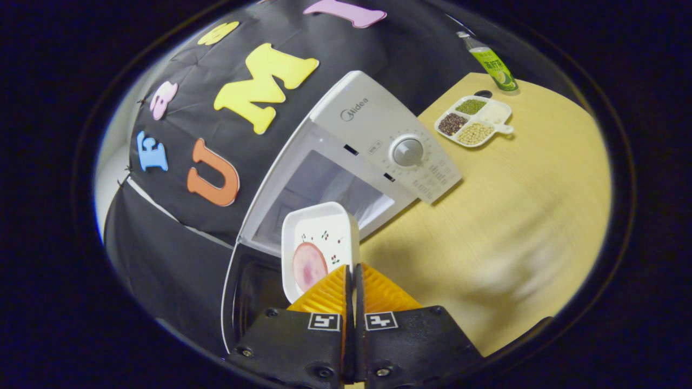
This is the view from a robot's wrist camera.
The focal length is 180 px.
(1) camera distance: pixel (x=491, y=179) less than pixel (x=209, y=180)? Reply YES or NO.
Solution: YES
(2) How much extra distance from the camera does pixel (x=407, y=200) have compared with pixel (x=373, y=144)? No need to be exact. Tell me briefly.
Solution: Roughly 12 centimeters.
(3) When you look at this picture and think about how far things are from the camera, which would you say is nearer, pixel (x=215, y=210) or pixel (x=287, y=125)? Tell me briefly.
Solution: Pixel (x=287, y=125) is closest.
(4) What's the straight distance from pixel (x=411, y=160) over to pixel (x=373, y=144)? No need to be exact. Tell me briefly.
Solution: Roughly 5 centimeters in a straight line.
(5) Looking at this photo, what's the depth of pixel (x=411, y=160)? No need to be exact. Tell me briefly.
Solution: It's roughly 20 centimeters from the lens.
